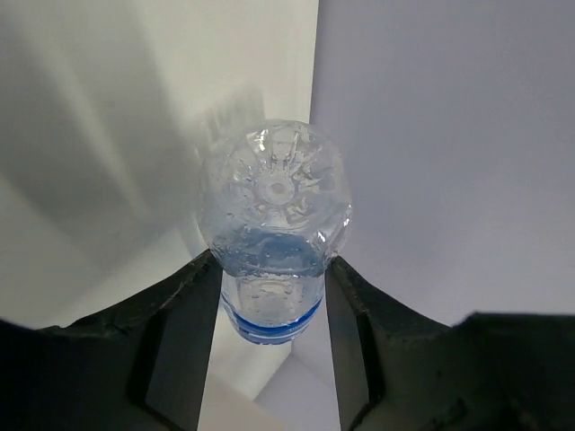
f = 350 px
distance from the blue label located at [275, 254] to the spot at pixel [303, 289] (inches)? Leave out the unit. 0.9
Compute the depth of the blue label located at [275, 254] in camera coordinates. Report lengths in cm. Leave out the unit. 13.0
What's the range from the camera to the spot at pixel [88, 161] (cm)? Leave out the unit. 10.5
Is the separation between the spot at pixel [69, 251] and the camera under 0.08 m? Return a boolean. false
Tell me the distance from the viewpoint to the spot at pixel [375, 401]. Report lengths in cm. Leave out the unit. 6.5
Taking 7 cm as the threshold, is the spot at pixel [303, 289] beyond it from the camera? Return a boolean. true
